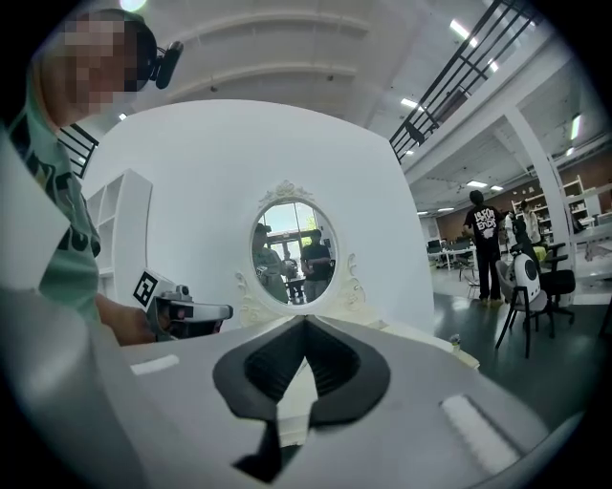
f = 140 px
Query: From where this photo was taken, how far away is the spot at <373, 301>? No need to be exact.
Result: 28 inches
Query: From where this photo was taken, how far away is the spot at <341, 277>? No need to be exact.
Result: 28 inches
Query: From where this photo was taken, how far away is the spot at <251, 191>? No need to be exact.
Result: 28 inches
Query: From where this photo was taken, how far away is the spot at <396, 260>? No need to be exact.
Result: 30 inches
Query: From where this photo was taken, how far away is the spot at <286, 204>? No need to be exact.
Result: 30 inches
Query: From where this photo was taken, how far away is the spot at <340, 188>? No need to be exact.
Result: 31 inches
